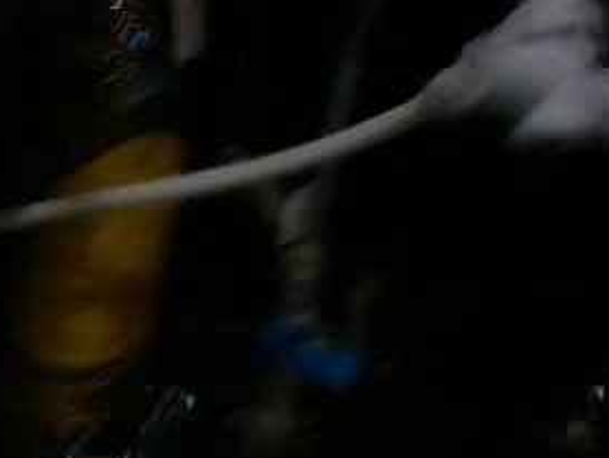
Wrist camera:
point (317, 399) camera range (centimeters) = 52.2
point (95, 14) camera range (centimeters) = 45.5
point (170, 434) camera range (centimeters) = 9.1
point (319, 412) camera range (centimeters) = 53.1
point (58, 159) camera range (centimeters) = 46.8
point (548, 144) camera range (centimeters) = 36.2
